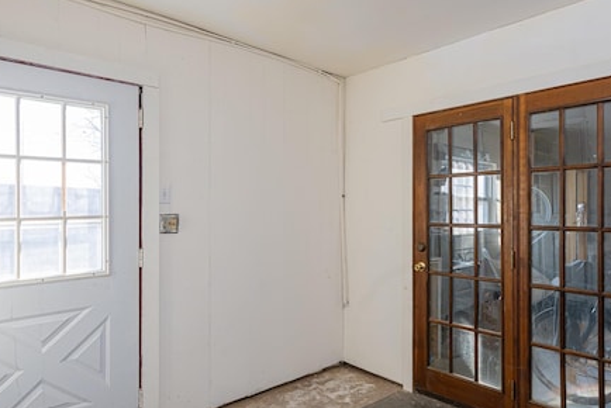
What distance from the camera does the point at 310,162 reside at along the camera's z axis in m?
3.41

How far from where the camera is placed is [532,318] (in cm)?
231

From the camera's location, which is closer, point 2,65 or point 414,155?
point 2,65

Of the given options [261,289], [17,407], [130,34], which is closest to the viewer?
[17,407]

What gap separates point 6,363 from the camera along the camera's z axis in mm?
2105

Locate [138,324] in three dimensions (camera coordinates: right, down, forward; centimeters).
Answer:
(-101, 74, 249)

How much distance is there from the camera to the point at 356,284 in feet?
11.3

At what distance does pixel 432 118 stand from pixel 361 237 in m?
1.14

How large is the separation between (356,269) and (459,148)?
1349mm

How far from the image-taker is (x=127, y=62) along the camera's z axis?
257 centimetres

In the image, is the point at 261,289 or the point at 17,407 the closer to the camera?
the point at 17,407

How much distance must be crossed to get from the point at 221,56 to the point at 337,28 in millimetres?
821

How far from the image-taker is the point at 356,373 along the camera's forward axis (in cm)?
332

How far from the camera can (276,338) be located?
3119 millimetres

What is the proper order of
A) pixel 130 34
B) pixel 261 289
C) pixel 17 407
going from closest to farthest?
pixel 17 407
pixel 130 34
pixel 261 289

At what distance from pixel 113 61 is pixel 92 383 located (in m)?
1.86

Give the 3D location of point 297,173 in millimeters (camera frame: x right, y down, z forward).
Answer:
(-49, -236, 3328)

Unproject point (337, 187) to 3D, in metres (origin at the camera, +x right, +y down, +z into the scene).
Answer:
(0.29, -0.13, 3.58)

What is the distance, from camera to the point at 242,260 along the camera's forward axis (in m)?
2.98

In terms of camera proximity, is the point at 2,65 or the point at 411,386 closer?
the point at 2,65

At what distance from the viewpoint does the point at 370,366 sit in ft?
10.8

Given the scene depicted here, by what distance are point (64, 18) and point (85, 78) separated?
31cm

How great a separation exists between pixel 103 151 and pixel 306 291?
1.79 metres
